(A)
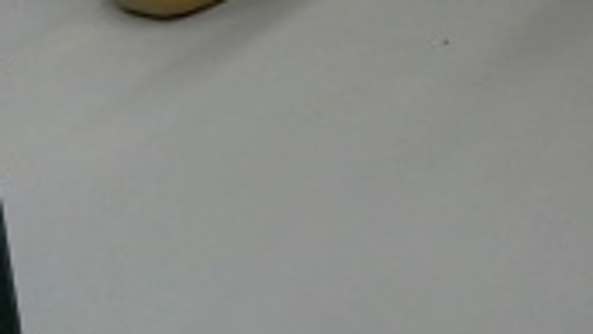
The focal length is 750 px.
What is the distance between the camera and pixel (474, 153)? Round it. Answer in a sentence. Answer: That's 23 centimetres.
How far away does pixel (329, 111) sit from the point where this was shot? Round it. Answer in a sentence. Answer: Pixel (329, 111) sits about 25 centimetres away.
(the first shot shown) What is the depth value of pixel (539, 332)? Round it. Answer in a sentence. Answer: That's 17 centimetres.
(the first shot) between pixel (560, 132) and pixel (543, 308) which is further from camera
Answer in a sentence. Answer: Pixel (560, 132) is farther.
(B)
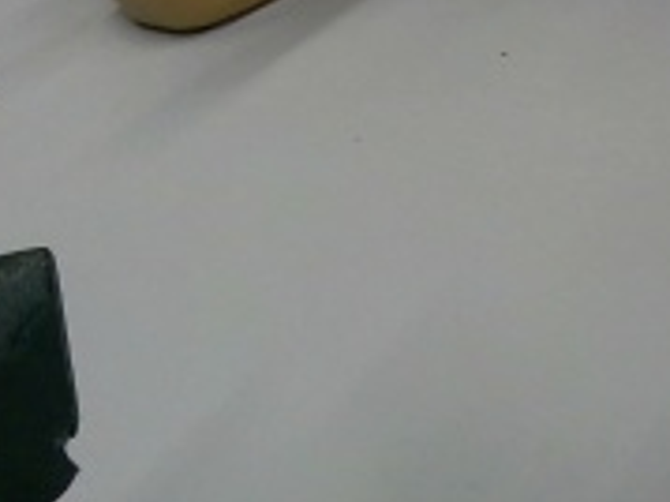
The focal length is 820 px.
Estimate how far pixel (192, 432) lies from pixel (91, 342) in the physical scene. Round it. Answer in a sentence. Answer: It comes to 4 centimetres.
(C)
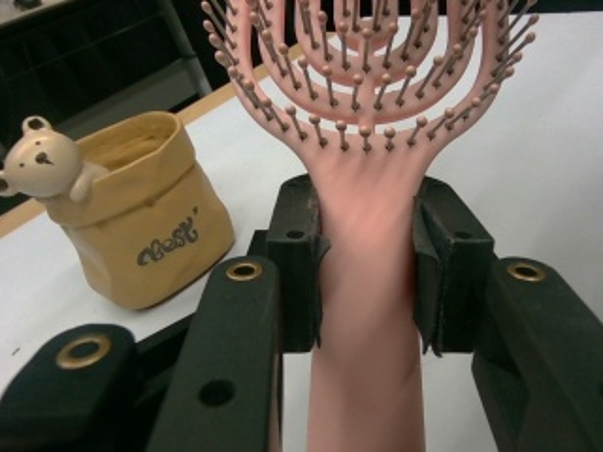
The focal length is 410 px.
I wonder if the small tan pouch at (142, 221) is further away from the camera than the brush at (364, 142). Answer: Yes.
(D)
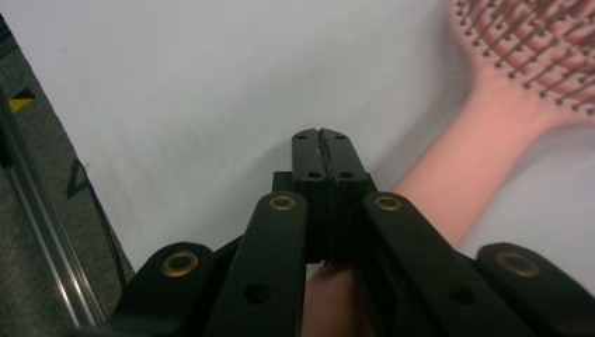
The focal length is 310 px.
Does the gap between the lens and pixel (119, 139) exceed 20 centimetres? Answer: No.
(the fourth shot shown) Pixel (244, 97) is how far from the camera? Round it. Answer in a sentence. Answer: The depth is 12 centimetres.
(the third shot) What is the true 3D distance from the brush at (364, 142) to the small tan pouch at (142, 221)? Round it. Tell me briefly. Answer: Estimated: 14 centimetres.
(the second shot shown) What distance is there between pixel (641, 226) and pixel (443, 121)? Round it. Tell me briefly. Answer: 7 centimetres or so.
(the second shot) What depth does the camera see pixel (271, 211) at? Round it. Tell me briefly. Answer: 22 centimetres from the camera.
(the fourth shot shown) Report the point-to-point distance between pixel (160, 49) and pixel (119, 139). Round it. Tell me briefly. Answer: Straight line: 4 centimetres.
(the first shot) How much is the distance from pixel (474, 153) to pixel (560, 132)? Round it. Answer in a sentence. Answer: That's roughly 3 centimetres.
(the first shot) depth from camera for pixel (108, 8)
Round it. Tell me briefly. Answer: Close to 34 centimetres.
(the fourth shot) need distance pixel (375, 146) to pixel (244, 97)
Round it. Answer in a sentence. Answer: I get 5 centimetres.
